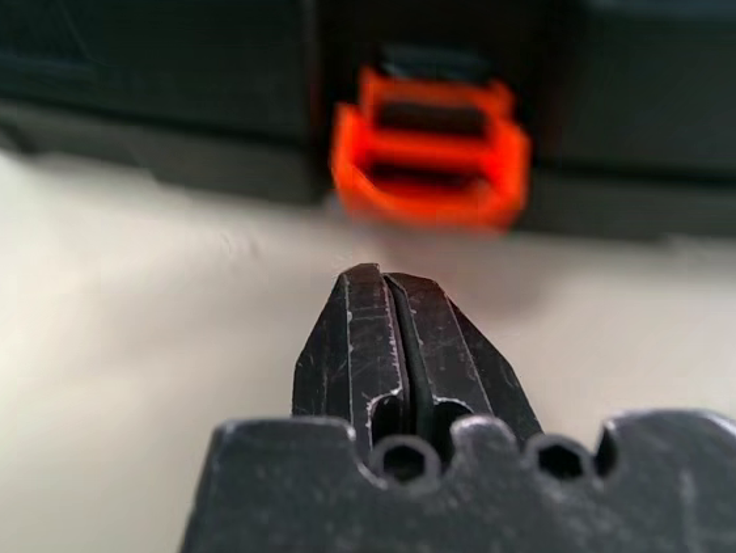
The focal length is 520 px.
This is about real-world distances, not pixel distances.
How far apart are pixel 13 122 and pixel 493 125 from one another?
0.101m

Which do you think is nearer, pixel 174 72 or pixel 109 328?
pixel 174 72

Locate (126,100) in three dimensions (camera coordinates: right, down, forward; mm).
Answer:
(-44, -32, 91)

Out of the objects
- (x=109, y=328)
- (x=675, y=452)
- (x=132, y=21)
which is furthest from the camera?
(x=109, y=328)

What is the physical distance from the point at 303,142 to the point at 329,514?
0.066m

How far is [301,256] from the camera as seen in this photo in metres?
0.111

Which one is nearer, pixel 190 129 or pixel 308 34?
pixel 308 34

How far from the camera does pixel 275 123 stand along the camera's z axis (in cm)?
8.9

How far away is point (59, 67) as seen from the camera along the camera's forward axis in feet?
0.288

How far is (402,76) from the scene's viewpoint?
0.084m

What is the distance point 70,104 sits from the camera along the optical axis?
0.096m

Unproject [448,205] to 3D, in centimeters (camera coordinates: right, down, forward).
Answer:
(1.4, -1.2, 8.8)

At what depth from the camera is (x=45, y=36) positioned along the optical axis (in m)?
0.082

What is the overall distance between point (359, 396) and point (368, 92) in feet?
0.164

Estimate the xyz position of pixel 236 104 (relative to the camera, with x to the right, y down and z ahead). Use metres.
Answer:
(-0.022, -0.029, 0.087)

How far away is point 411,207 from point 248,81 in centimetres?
3.4

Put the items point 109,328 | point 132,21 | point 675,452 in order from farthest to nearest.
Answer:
1. point 109,328
2. point 132,21
3. point 675,452

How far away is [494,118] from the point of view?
8.6cm

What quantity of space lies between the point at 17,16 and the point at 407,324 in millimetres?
79

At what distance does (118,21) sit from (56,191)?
0.058 m

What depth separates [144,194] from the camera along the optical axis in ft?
0.385

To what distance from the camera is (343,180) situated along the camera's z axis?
0.085 meters

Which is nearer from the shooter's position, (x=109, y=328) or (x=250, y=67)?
(x=250, y=67)
